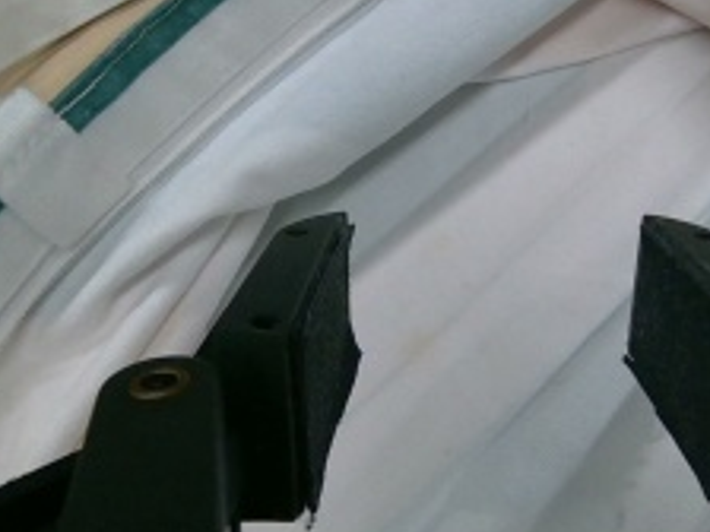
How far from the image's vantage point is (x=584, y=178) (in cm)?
21.4

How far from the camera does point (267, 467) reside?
0.09m

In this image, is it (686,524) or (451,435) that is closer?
(686,524)

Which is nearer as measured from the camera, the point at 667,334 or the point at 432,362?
the point at 667,334

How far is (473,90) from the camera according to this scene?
23.7 centimetres

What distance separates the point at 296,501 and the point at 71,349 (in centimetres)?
12.4

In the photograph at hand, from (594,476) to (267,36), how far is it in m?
0.14

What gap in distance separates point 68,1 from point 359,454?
0.704ft

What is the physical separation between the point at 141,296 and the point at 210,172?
38 mm

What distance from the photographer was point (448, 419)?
7.71 inches

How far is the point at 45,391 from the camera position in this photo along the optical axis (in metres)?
0.19

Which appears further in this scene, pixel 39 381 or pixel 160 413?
pixel 39 381

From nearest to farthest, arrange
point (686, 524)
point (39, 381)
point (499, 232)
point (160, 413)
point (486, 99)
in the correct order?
point (160, 413) → point (686, 524) → point (39, 381) → point (499, 232) → point (486, 99)

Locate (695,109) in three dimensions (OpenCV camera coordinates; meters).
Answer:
(0.112, -0.052, 0.214)

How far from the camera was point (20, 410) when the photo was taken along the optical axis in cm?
18.3

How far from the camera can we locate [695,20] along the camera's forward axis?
22.5 centimetres

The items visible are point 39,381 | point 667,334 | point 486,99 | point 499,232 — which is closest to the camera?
point 667,334

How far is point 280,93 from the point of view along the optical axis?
0.20 meters

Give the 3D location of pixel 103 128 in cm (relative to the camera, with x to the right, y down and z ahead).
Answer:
(-6.2, -3.5, 18.2)

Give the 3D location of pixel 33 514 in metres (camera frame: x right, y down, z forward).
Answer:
(-0.032, 0.025, 0.074)

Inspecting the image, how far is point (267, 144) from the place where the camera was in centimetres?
19.0

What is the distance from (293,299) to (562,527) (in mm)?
103
